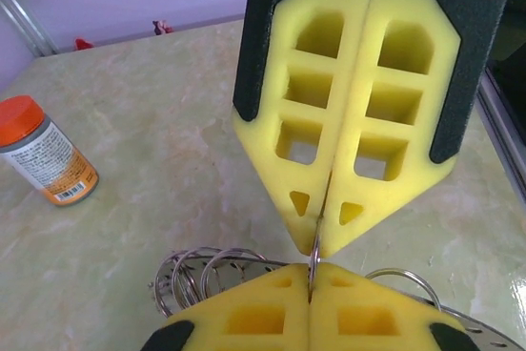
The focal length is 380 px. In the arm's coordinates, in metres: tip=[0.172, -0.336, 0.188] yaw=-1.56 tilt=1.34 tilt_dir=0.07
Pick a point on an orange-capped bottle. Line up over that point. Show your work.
Orange-capped bottle: at (48, 153)
Where the gripper would land: (309, 259)
Offset right in the picture: about -0.276 m
Offset up in the picture: about 0.194 m
Picture right, in the arm's axes = (cos(yaw), sin(yaw)) = (cos(-1.56), sin(-1.56)) = (0.011, -1.000)
Picture up, in the arm's axes = (-sin(yaw), cos(yaw)) = (1.000, 0.011)
Move = offset right * picture right + offset up * picture up = -0.276 * (0.011, -1.000) + 0.194 * (1.000, 0.011) = (0.191, 0.278) m
Goal = tip + move = (0.172, -0.336) + (0.191, 0.278) = (0.363, -0.058) m
Length of the move = sqrt(0.191^2 + 0.278^2) = 0.337 m
Lined up before moving (within 0.02 m)? 0.337 >= 0.02, so no
